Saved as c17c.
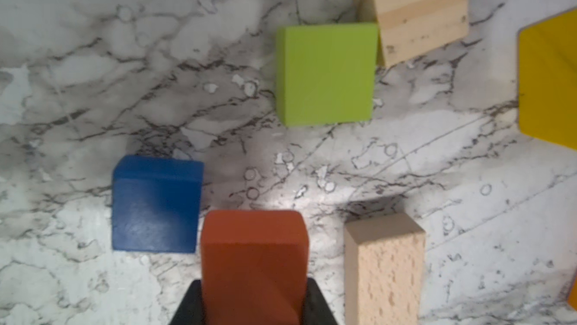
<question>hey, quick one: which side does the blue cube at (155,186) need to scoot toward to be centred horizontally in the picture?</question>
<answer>right</answer>
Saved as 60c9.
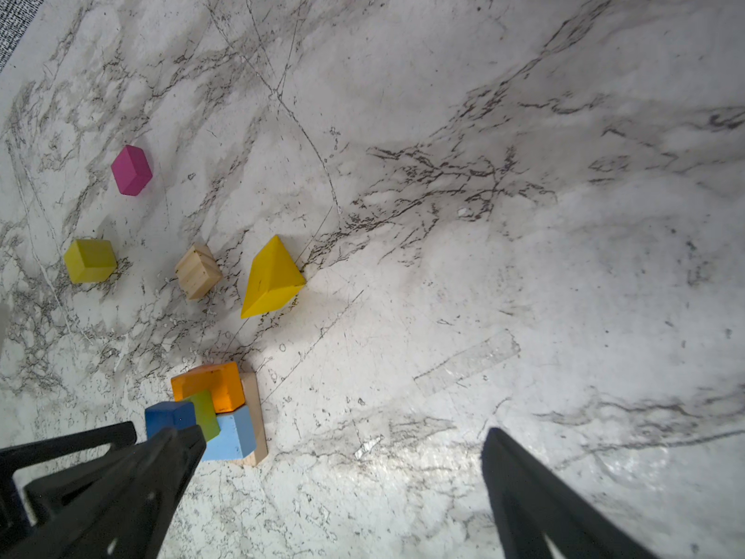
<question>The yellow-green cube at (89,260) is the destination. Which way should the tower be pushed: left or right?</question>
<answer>left</answer>
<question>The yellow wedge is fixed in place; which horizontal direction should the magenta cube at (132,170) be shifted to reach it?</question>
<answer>right</answer>
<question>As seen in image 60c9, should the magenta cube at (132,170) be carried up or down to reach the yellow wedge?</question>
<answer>down</answer>
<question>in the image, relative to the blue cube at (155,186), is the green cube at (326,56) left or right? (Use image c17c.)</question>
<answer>right</answer>
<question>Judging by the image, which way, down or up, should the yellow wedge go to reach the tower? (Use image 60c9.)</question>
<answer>down</answer>
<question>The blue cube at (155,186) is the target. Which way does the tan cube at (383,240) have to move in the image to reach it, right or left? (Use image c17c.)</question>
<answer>left</answer>
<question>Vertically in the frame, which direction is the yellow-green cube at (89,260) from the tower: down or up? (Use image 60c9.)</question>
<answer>up</answer>
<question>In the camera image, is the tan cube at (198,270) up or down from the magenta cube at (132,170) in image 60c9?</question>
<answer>down</answer>
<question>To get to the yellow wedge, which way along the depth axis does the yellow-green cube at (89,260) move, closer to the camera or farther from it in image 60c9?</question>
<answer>closer</answer>
